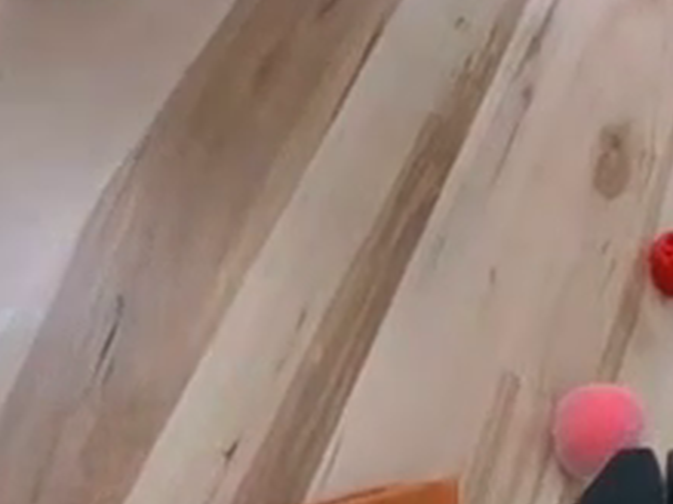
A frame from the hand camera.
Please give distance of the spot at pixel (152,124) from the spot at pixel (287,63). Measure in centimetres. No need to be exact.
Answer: 5 cm
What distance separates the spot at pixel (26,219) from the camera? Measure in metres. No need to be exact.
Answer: 0.27 m
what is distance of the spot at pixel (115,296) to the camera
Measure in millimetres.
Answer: 274 mm
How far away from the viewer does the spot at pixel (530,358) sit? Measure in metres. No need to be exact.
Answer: 0.34 m
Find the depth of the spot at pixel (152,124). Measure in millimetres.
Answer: 293 mm
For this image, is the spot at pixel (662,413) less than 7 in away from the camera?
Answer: nope
